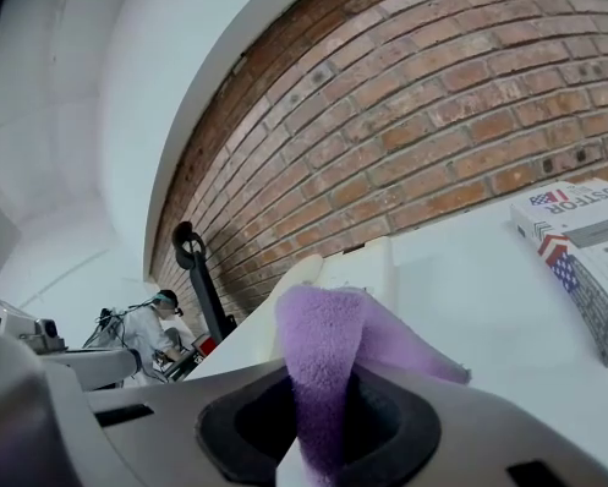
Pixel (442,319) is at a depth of fifteen centimetres.
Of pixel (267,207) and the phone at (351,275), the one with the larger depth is pixel (267,207).
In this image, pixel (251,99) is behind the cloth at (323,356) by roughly forty-four centimetres.
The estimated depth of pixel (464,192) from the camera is thirty-two centimetres.
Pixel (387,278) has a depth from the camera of eighteen centimetres.
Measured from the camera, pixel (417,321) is seventeen centimetres away.
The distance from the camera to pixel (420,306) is eighteen centimetres.
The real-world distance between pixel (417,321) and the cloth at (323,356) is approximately fifteen centimetres.
